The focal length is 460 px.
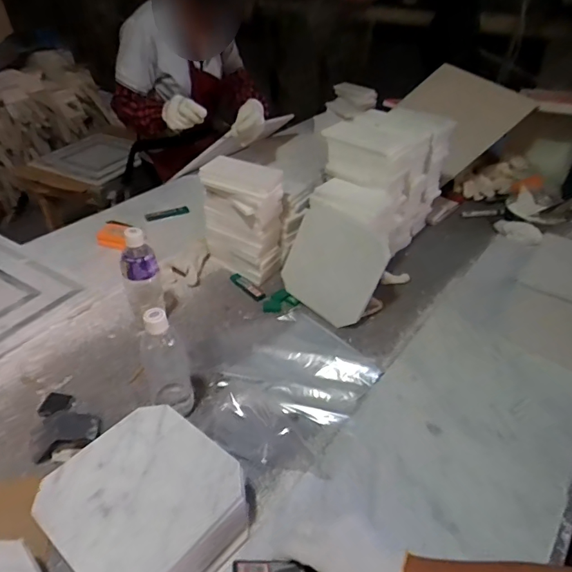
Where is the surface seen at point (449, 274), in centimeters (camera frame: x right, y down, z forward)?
(42.4, -2.9, 118.9)

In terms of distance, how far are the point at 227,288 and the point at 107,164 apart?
121.2 centimetres

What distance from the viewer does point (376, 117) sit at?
1.04 meters

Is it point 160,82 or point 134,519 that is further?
point 160,82

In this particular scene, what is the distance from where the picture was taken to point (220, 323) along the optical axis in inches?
36.78

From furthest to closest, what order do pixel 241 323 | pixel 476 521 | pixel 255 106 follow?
pixel 255 106 → pixel 241 323 → pixel 476 521

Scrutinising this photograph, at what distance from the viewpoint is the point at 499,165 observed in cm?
153.7

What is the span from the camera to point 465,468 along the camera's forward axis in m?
0.67

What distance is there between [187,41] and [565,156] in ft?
4.64

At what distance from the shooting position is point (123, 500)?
54.3cm

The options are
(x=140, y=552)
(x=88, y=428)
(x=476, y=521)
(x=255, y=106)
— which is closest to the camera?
(x=140, y=552)

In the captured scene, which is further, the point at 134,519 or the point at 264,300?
the point at 264,300

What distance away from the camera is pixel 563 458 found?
68.8 centimetres

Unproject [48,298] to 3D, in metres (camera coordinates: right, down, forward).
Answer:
(-0.488, 0.026, 0.942)

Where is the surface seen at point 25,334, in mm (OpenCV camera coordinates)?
(-496, 93, 872)

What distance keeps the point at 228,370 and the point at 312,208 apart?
0.38m

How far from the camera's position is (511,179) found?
1.45m

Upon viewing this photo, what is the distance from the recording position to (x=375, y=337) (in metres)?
0.90

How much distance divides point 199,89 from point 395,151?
0.93 meters

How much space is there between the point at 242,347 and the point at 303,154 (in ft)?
2.95

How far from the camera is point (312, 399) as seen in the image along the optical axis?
76.0 centimetres

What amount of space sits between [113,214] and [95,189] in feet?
2.42
